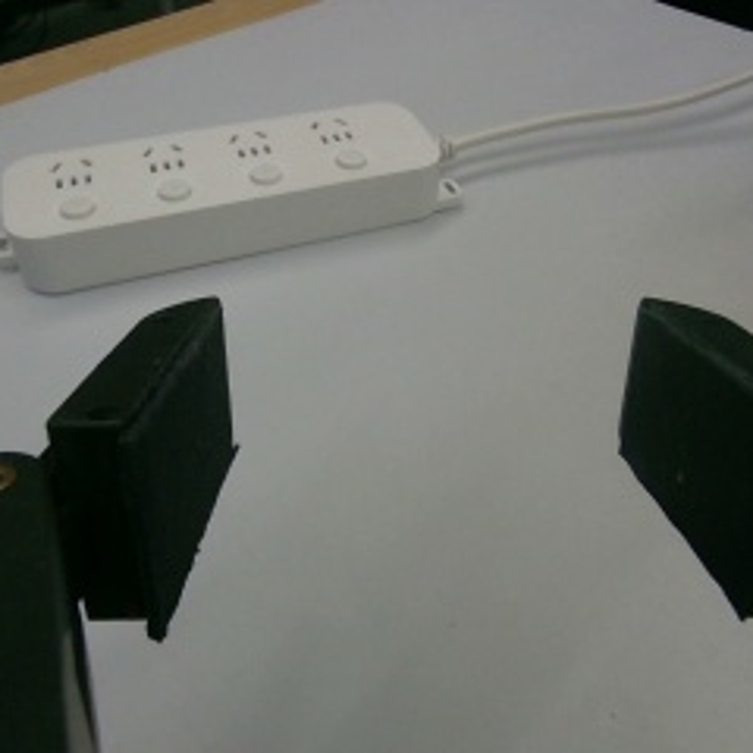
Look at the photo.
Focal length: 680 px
### What's the z-distance of the power strip at 123,211 from the camera?
29.9 cm.

### Please, the length of the power strip at 123,211?
19.8 cm.

